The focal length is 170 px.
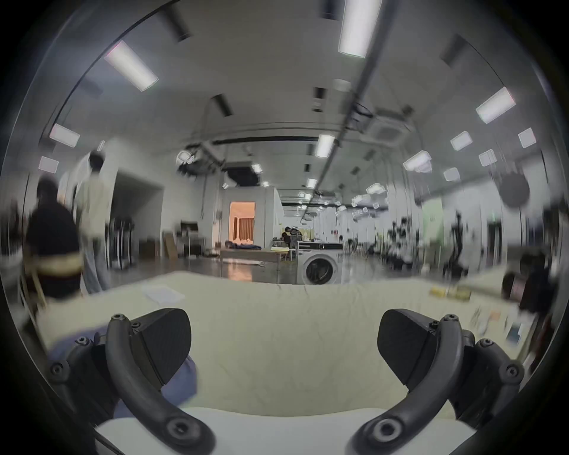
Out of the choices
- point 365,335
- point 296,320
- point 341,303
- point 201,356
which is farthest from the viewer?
point 341,303

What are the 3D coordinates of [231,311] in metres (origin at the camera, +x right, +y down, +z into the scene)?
(-0.207, 0.321, 0.575)

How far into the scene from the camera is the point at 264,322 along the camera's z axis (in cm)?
53.9

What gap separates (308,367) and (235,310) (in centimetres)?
36.3

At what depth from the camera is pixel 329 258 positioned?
82.67 inches

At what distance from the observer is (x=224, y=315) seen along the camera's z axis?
0.525 meters

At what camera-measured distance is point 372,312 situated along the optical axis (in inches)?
27.25

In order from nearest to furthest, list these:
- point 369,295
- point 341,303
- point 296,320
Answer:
point 296,320 < point 341,303 < point 369,295

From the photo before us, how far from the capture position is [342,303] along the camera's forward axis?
2.649 feet

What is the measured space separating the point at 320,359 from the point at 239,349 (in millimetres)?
221

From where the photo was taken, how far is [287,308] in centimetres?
69.1

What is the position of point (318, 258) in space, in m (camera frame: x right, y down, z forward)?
(0.432, 0.389, 2.107)

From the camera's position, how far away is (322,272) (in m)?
2.121

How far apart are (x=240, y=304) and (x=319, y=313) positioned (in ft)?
1.141

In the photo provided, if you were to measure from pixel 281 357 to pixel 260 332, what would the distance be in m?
0.129

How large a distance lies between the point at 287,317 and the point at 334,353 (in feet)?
0.840

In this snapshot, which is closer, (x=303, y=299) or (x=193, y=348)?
(x=193, y=348)

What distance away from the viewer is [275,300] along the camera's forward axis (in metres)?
0.763

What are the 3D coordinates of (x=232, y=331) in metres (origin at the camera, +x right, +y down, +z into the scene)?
(-0.163, 0.321, 0.443)

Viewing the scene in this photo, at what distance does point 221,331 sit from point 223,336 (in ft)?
0.088

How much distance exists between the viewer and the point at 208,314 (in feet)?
1.656

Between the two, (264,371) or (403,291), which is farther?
(403,291)

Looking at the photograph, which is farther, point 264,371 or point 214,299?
point 214,299
